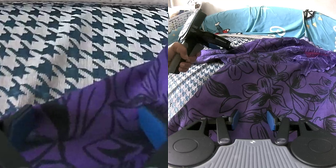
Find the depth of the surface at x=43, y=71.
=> 0.185 m
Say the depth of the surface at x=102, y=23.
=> 0.233 m
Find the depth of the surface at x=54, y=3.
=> 0.244 m
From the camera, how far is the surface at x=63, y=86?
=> 0.182 m
